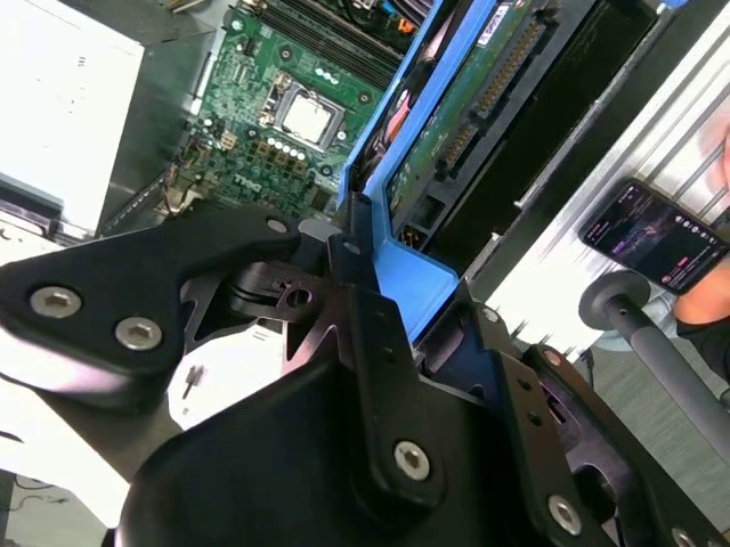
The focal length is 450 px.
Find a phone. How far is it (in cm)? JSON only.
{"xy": [637, 228], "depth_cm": 46.8}
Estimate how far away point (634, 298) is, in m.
0.52
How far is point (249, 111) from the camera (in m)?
0.40
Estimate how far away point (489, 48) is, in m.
0.12
